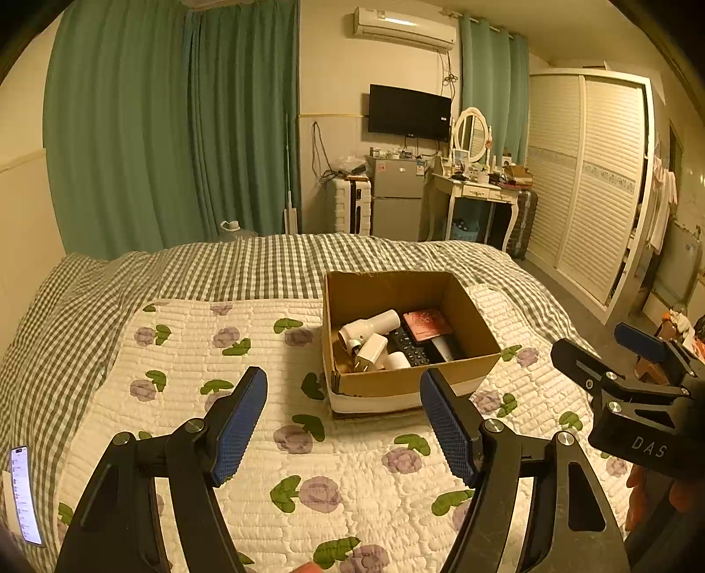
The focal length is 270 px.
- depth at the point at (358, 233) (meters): 2.0
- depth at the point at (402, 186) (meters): 1.9
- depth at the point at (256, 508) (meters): 0.2
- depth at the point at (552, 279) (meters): 2.0
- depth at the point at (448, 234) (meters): 2.1
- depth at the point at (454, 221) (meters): 2.2
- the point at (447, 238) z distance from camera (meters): 2.1
